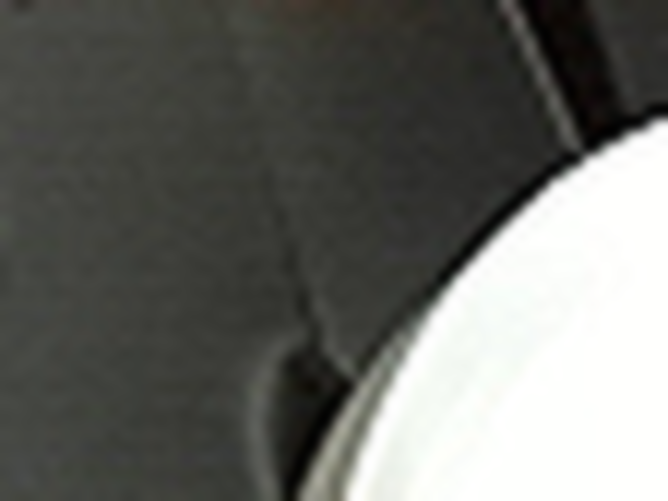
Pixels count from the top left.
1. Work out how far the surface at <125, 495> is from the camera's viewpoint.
0.424 m.
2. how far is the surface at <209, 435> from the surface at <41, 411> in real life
0.069 m.
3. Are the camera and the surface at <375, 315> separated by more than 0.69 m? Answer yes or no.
No.
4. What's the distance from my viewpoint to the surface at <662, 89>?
0.583 m.
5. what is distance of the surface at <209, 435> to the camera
0.442 m.
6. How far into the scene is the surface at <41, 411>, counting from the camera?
0.420 m.
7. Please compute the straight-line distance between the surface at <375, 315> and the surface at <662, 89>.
0.189 m.
